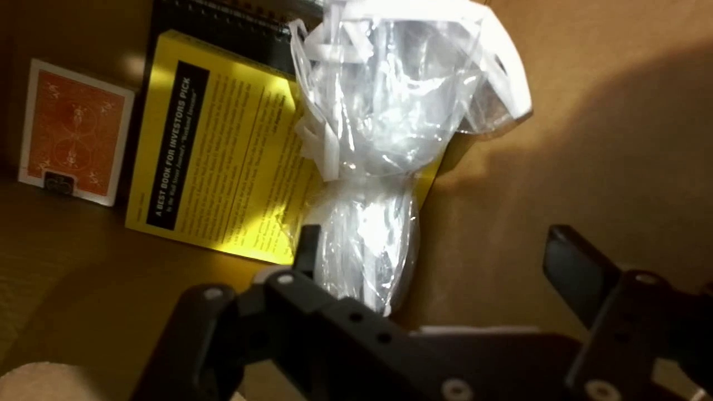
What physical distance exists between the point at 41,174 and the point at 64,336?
152mm

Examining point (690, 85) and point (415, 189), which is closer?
point (690, 85)

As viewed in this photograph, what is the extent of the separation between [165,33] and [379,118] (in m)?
0.16

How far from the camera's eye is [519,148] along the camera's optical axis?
231mm

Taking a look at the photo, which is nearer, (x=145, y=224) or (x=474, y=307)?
(x=474, y=307)

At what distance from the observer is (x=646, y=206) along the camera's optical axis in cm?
15.1

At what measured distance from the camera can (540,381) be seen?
82mm

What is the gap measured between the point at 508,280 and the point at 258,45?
23.1cm

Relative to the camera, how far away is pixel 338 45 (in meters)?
0.22

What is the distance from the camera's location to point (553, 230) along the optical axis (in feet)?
0.50

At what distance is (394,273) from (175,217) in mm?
167

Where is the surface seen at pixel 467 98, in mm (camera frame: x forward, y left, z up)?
(218, -58, 55)

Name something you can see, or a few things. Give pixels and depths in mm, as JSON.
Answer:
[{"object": "dark spiral notebook", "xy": [223, 33], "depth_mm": 289}, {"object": "orange card pack", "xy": [77, 133], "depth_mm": 293}, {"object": "yellow book", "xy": [223, 156], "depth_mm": 295}]

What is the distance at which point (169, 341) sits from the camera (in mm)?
90

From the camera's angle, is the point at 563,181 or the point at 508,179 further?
the point at 508,179

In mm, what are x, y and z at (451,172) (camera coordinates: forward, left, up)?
(300, -68, 22)

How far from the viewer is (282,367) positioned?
11.3 cm

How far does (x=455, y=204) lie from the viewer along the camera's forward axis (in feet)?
0.93
